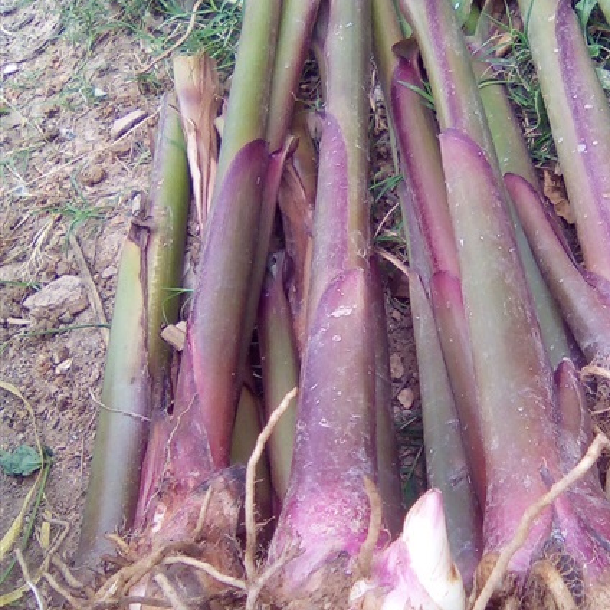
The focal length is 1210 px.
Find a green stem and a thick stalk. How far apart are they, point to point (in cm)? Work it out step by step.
Green stem: pixel (140, 344), depth ≈ 57.9 cm
Thick stalk: pixel (334, 320), depth ≈ 51.7 cm
Gap in the image plane ≈ 9.8 cm
Depth gap = 57.9 − 51.7 = 6.2 cm
Total distance = √(gap in the image plane² + depth gap²) = √(9.8² + 6.2²) = 11.6 cm
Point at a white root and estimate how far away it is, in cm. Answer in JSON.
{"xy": [507, 557], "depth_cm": 42.9}
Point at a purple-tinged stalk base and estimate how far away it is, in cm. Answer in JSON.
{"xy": [597, 308], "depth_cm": 53.5}
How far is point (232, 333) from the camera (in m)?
0.542
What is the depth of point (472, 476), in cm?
50.7
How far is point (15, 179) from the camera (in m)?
0.715
